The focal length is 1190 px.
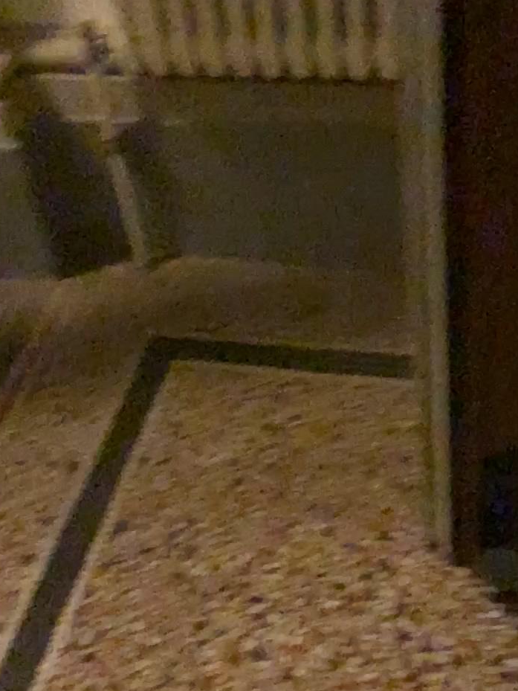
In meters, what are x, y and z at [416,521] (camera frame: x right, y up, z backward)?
(0.23, -0.26, -1.71)

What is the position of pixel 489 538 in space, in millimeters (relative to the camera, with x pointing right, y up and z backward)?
(304, -254, -1548)

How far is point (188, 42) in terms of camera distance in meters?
1.85

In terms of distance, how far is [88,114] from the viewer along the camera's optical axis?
205 centimetres

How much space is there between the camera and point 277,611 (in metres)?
1.63

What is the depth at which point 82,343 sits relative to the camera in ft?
6.87

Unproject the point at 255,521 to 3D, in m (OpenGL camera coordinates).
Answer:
(-0.01, -0.26, -1.76)

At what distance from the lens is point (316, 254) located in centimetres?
213

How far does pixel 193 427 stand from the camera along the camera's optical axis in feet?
6.27

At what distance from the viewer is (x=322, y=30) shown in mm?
1795

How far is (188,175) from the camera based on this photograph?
2.09 meters

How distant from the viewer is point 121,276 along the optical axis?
87.4 inches
